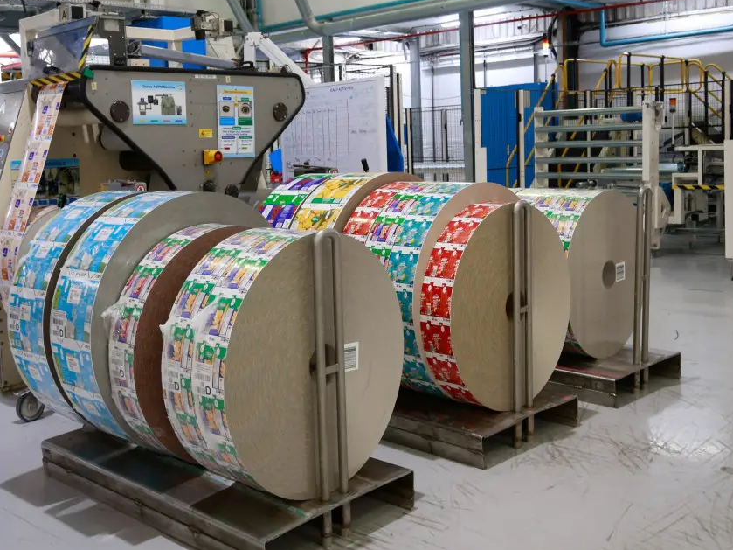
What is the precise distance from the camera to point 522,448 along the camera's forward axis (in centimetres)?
405

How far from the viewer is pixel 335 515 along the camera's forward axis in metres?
3.33

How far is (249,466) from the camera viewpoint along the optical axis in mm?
2866

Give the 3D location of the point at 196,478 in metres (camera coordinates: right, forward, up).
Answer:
(-0.67, 3.40, -0.80)

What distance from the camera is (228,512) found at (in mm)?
3049

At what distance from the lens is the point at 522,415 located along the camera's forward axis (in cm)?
407

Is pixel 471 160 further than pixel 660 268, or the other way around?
pixel 471 160

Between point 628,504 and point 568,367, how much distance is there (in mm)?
1630

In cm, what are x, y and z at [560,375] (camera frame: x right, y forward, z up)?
(108, 494, -56)

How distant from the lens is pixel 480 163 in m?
9.50

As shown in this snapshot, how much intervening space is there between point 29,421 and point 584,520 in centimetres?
298

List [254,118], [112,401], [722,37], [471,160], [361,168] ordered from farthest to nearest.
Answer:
[722,37] > [471,160] > [361,168] > [254,118] > [112,401]

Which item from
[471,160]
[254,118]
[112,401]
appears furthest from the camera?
[471,160]

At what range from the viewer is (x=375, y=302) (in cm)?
328

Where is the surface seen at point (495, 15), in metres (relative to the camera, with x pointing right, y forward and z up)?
(2.34, 15.77, 4.72)

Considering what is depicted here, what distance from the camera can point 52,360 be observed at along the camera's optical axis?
3354mm

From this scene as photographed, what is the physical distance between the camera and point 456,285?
149 inches

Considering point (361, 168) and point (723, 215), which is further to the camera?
point (723, 215)

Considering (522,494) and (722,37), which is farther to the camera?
(722,37)

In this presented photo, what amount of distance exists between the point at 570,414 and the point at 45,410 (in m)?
2.85

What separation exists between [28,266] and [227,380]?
126cm

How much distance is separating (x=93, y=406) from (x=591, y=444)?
7.39 feet

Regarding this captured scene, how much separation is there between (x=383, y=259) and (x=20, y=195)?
2302mm
